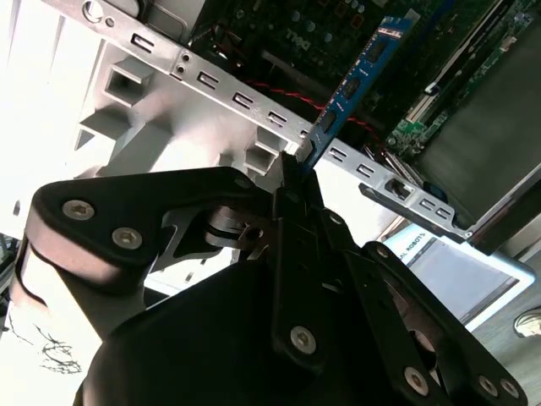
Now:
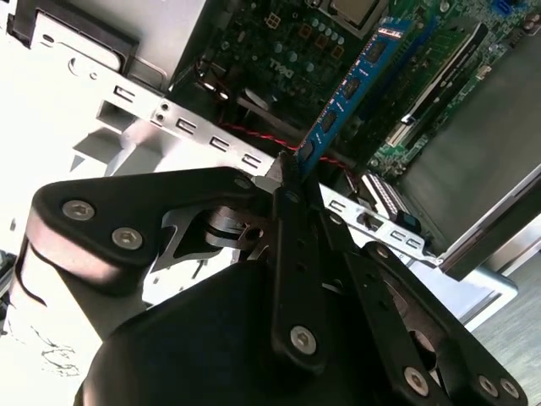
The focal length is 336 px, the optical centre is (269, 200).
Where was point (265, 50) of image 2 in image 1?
[282, 19]
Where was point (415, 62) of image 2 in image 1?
[439, 30]
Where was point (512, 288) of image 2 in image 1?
[530, 275]
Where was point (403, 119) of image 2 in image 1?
[427, 89]
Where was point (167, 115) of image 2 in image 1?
[188, 68]
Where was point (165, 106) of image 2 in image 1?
[186, 58]
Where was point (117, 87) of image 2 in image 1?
[135, 35]
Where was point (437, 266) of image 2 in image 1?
[465, 240]
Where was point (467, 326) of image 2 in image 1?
[481, 314]
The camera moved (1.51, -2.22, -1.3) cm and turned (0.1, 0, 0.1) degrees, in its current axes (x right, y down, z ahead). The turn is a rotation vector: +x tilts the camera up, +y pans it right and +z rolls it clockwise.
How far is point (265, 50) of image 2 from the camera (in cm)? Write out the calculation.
Same point in image 1: (282, 19)
Lens distortion: small
With the camera's turn undone = (282, 19) rotated by (-0.1, 0, -0.1) degrees = (282, 20)
Shift in y = 20 − 50 = -30 px
Pixels from centre = 20 − 200 = -180 px
Depth = (focal length × move down − pixels from centre × move ahead) ÷ shift = (336 × (-2.22) − (-180) × (-1.3)) ÷ (-30) = (-745.92 − 234) ÷ (-30) = -979.92 ÷ (-30) = 32.7 cm
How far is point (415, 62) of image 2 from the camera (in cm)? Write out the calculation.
Same point in image 1: (439, 30)
Lens distortion: small
With the camera's turn undone = (439, 30) rotated by (-0.1, 0, -0.1) degrees = (439, 30)
Shift in y = 30 − 62 = -32 px
Pixels from centre = 30 − 200 = -170 px
Depth = (focal length × move down − pixels from centre × move ahead) ÷ shift = (336 × (-2.22) − (-170) × (-1.3)) ÷ (-32) = (-745.92 − 221) ÷ (-32) = -966.92 ÷ (-32) = 30.2 cm
